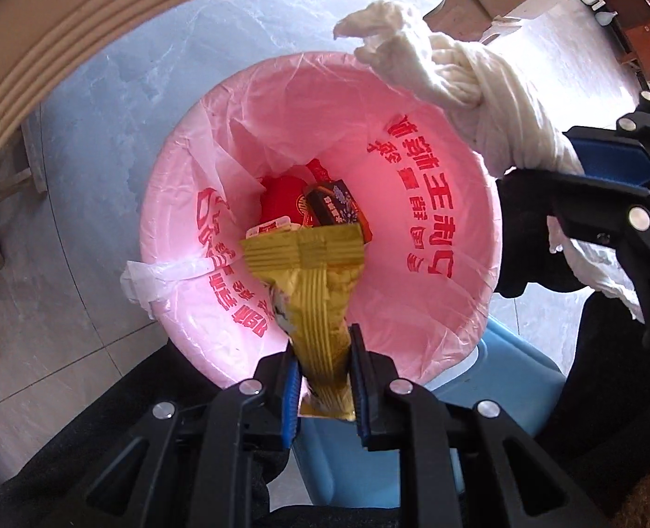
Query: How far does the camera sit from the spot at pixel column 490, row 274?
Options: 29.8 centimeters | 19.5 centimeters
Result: 19.5 centimeters
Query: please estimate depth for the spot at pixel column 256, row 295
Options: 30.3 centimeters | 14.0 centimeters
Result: 30.3 centimeters
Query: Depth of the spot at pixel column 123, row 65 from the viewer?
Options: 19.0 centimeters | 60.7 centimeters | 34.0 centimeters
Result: 34.0 centimeters
